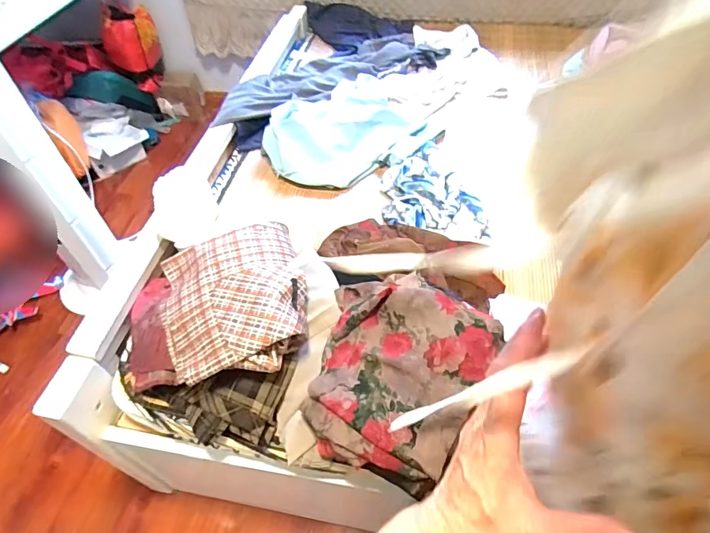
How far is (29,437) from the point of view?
3.712 feet

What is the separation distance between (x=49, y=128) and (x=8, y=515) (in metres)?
1.154

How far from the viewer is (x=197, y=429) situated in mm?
677

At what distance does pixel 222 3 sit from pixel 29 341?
1.329 m

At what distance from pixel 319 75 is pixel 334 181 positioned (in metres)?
0.454

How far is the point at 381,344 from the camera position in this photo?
66.2 centimetres

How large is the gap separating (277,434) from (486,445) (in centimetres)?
50.0

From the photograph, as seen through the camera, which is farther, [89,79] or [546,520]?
[89,79]

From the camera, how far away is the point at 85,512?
3.502 feet

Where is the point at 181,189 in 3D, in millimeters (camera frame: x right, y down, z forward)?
(-376, -167, 970)

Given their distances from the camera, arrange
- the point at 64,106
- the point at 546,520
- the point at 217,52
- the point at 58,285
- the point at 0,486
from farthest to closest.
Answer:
1. the point at 217,52
2. the point at 64,106
3. the point at 58,285
4. the point at 0,486
5. the point at 546,520

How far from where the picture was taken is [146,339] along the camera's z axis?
748 millimetres

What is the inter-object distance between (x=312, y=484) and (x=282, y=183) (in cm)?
70.0

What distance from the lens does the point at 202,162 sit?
102.5 cm

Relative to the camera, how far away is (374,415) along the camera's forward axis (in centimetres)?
59.9

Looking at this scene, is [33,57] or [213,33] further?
[213,33]

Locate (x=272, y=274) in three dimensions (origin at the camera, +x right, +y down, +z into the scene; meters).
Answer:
(-0.132, 0.013, 0.716)

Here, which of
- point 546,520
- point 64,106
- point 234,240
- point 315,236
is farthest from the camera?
point 64,106

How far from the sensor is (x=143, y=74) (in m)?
1.764

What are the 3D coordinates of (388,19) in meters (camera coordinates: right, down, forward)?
(0.117, -0.860, 1.554)

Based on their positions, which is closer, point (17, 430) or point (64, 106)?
point (17, 430)

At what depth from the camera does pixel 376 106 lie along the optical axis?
1.136 metres

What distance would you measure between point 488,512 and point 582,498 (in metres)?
0.146
